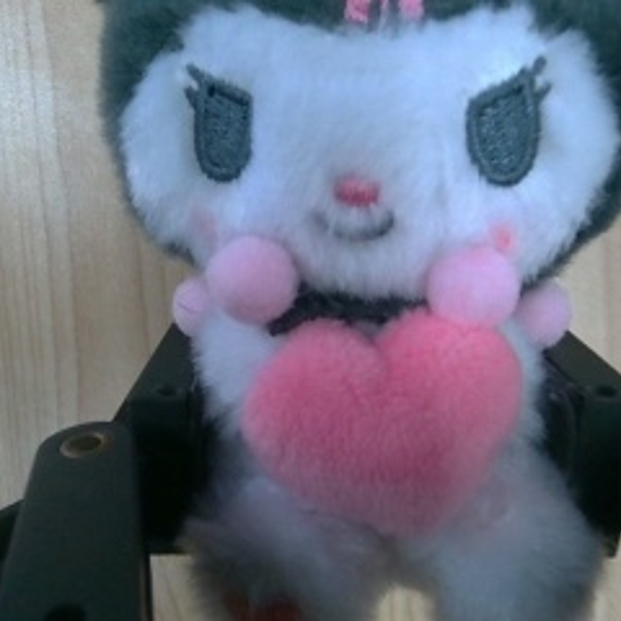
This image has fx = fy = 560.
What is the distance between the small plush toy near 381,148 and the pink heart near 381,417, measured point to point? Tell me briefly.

Just about 31 millimeters.

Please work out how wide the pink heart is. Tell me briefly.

Roughly 29 millimeters.

